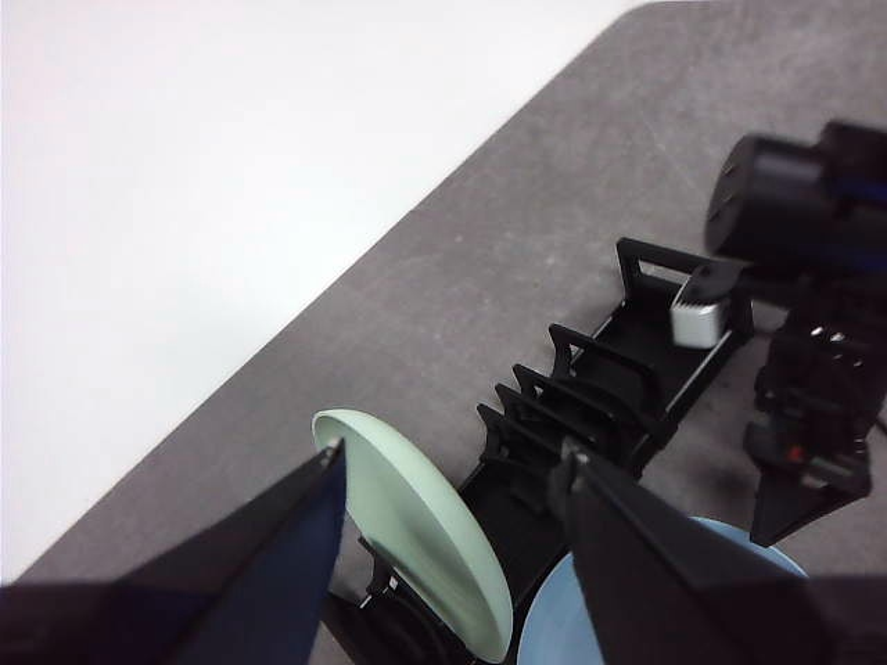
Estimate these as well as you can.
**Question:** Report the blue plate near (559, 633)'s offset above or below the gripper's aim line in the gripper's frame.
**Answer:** Down: 28.3 cm

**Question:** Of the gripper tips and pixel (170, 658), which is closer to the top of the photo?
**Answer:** The gripper tips

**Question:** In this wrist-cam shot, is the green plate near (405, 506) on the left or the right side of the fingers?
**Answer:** Left

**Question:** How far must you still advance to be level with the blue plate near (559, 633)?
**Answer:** 23.8 cm

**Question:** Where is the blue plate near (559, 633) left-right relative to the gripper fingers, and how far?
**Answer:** Right: 7.3 cm

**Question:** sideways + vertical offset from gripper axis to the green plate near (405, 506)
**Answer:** Left: 3.8 cm and down: 21.8 cm

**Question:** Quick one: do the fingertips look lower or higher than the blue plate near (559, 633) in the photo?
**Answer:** Higher

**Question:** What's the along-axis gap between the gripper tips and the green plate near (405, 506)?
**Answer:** 29.5 cm

